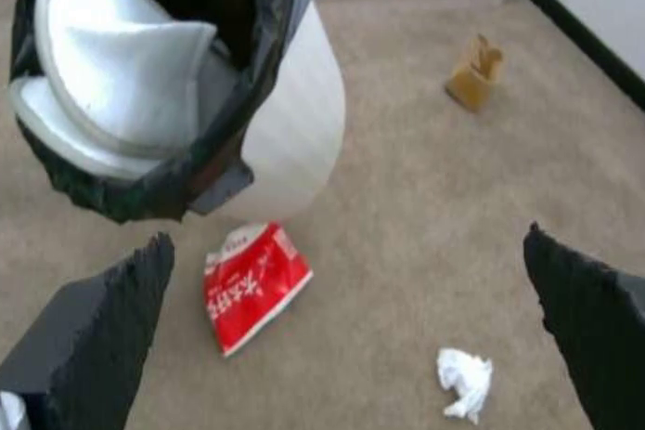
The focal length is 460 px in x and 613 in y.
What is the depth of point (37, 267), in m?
0.571
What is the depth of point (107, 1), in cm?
36.2
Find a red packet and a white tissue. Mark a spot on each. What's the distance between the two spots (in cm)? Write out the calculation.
Red packet: pixel (259, 271), depth ≈ 62.5 cm
White tissue: pixel (467, 373), depth ≈ 63.4 cm
Difference across the image ≈ 30.9 cm
Depth difference = 63.4 − 62.5 = 0.9 cm
Distance = √(difference across the image² + depth difference²) = √(30.9² + 0.9²) = 30.9 cm
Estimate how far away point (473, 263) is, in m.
0.799
